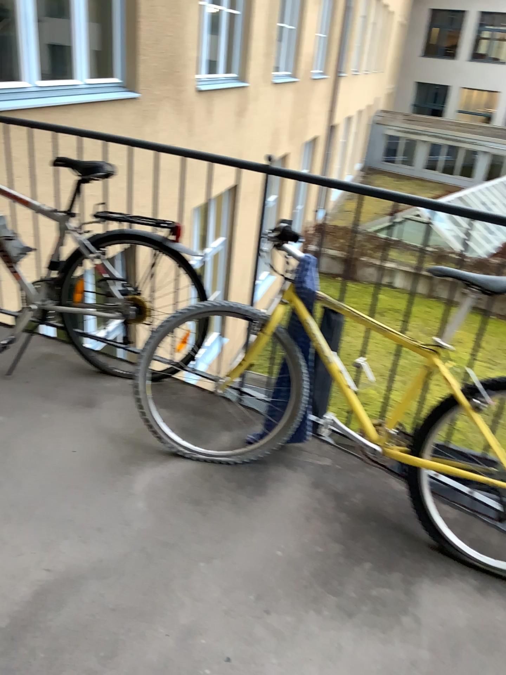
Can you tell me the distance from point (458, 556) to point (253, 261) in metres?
1.27

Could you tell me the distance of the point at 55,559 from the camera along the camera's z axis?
165 cm

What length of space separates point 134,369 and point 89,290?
57cm

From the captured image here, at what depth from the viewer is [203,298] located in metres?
2.17

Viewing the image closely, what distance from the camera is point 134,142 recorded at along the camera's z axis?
229 cm

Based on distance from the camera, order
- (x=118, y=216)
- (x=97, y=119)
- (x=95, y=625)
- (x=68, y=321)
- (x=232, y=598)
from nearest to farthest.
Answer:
1. (x=95, y=625)
2. (x=232, y=598)
3. (x=118, y=216)
4. (x=68, y=321)
5. (x=97, y=119)

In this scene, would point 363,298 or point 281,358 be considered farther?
point 281,358

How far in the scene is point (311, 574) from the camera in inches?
66.1

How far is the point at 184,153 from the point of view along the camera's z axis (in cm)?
221

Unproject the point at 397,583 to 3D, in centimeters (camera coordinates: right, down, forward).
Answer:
(44, 76, 168)

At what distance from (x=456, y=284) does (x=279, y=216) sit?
2.30 ft

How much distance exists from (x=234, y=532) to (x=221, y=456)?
35cm

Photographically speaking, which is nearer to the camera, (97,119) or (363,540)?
(363,540)

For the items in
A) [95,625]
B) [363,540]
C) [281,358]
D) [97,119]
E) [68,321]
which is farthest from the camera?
[97,119]

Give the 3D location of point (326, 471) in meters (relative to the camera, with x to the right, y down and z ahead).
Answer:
(0.28, 0.53, 2.10)

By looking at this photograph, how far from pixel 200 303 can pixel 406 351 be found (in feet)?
2.44

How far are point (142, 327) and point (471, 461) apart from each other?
4.69 ft

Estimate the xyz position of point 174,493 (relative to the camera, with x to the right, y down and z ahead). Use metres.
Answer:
(-0.27, 0.56, 1.93)

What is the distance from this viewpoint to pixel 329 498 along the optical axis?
1.98 m

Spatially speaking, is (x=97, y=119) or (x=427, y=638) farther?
(x=97, y=119)

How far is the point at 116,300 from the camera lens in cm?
245

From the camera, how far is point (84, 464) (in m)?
2.02

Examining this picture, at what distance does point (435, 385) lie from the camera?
180cm
